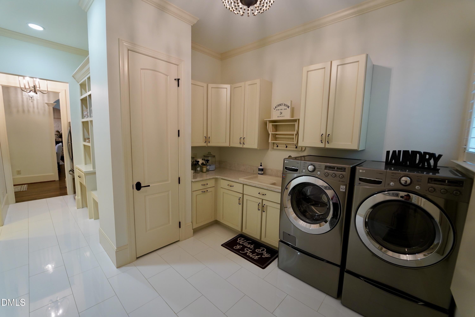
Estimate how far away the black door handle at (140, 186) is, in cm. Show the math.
Edge pixels: (136, 190), (149, 185)
Physical size ≈ 17.9 cm
Size in the image = √((149 - 136)² + (190 - 185)²) = 14 px
Focal length ≈ 180 px
Depth = focal length · physical size / size in the image = 180 · 17.9 / 14 = 230.1 cm
